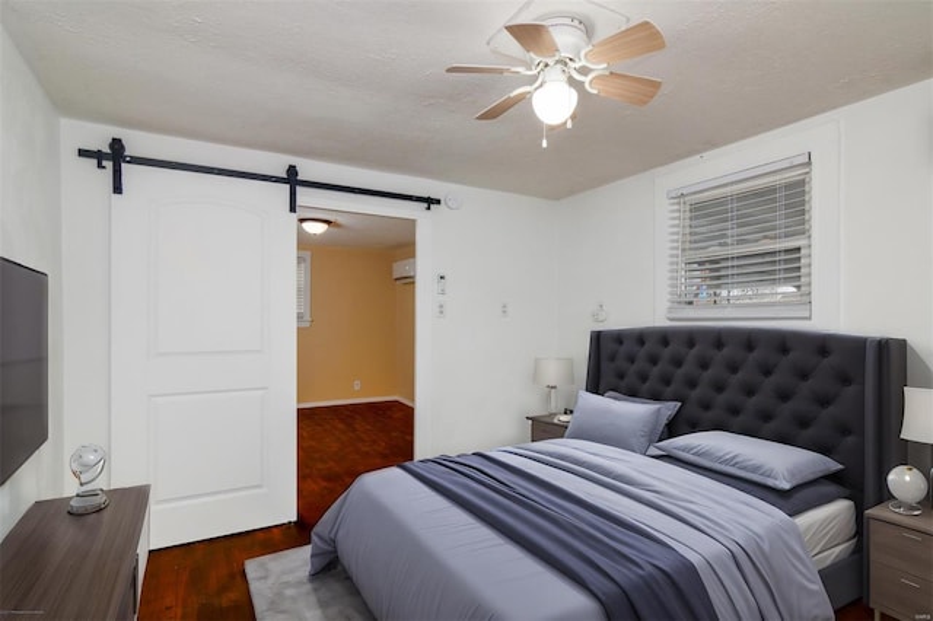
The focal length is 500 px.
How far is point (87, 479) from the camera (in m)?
1.984
